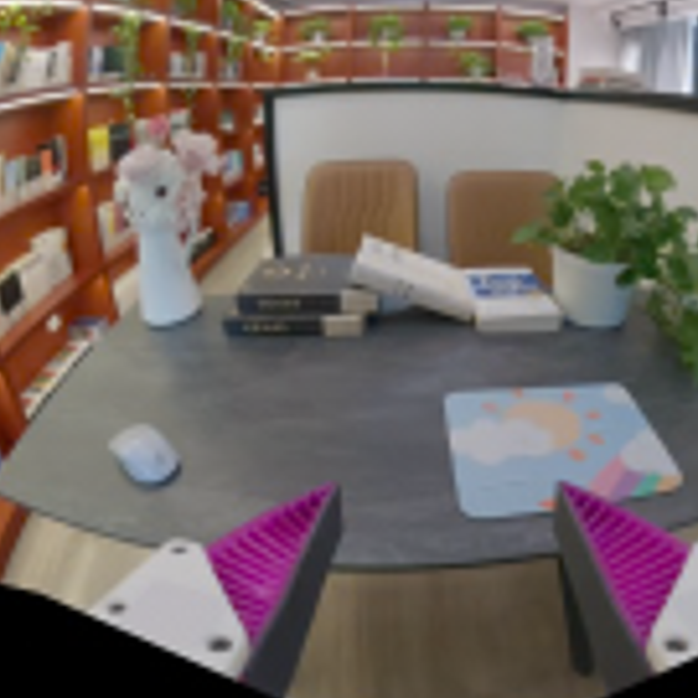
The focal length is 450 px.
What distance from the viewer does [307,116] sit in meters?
1.538

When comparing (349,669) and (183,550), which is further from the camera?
(349,669)

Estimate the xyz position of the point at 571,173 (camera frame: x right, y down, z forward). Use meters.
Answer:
(0.772, -0.627, 1.380)

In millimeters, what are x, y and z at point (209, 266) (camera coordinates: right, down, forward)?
(-1081, -600, 3294)

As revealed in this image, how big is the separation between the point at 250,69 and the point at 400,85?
9.506 ft

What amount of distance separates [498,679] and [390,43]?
16.355 feet

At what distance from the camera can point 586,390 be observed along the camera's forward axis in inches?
21.34

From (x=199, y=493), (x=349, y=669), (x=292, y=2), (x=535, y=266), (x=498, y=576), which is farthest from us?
(x=292, y=2)

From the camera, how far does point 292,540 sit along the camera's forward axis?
4.73 inches

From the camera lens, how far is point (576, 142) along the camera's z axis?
1.303m

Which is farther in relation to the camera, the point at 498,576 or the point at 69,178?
the point at 69,178

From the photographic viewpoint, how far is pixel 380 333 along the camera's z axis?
0.723m

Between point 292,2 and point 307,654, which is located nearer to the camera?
point 307,654

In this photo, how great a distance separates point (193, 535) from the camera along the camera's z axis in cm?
41.1

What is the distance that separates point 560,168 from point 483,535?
154.6cm

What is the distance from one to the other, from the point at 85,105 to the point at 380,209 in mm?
1471

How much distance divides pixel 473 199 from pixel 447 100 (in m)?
0.503

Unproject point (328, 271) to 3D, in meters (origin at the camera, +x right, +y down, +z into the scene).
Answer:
(-0.039, -0.136, 0.794)

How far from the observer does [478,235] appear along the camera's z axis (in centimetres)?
126.3

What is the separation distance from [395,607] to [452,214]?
1.113 metres

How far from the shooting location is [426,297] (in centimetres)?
72.3

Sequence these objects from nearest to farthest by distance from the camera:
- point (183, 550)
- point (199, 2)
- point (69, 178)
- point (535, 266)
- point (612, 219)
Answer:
1. point (183, 550)
2. point (612, 219)
3. point (535, 266)
4. point (69, 178)
5. point (199, 2)

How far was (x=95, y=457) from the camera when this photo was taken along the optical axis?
50.5 cm
